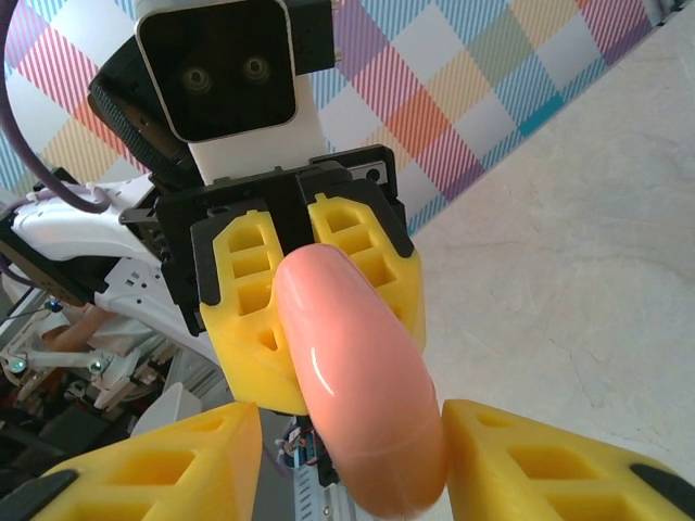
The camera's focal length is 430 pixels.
**Which object, the case at (358, 370) or the spot at pixel (566, 178), has more distance to the camera? Reply in plain English.**
The spot at pixel (566, 178) is more distant.

**Which object, the spot at pixel (34, 229) or the spot at pixel (602, 275), has more distance to the camera? Reply in plain English.**
The spot at pixel (602, 275) is more distant.

**Which object, the spot at pixel (179, 91) or the spot at pixel (251, 443), has more distance to the camera? Reply in plain English.**
The spot at pixel (179, 91) is more distant.

**Which object, the spot at pixel (597, 384) or the spot at pixel (556, 189), has more distance to the camera? Reply in plain English.**
The spot at pixel (556, 189) is more distant.

**Judging from the image, how far is the spot at pixel (251, 443) from the spot at pixel (179, 91), in cm? Reply in plain English.**
Around 10.2cm.

